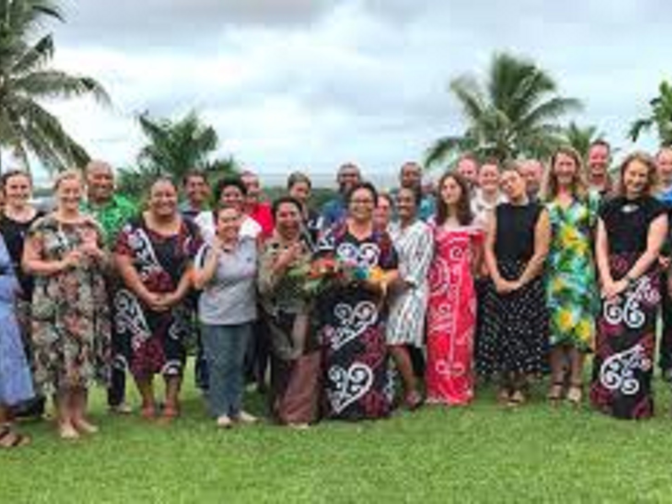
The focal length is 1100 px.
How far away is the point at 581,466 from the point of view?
6.02 metres

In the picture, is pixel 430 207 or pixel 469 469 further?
pixel 430 207

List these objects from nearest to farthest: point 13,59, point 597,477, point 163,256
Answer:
point 597,477 < point 163,256 < point 13,59

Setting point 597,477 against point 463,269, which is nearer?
point 597,477

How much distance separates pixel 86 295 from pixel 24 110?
72.6ft

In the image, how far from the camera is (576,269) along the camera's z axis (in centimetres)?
747

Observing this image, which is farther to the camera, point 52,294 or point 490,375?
point 490,375

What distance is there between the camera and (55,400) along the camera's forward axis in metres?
7.11

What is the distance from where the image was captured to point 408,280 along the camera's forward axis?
7553mm

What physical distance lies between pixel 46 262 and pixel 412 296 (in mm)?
2442

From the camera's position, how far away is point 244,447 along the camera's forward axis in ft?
21.8

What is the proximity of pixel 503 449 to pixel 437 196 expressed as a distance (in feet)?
6.90

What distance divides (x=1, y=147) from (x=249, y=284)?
21.6 m

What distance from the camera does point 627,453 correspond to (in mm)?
6293

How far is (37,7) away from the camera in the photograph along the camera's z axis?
91.9ft

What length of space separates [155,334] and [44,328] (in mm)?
723

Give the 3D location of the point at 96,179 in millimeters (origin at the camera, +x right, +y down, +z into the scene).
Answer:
(-1612, -492, 7455)

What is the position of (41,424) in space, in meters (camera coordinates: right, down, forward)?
(-1.98, 1.16, 7.48)

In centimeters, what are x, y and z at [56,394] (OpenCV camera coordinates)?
(-177, 90, 699)

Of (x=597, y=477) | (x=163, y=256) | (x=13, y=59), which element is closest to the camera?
(x=597, y=477)

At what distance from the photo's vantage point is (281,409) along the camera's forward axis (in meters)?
7.24

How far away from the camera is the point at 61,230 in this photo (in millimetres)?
6832

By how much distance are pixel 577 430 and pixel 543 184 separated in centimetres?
181
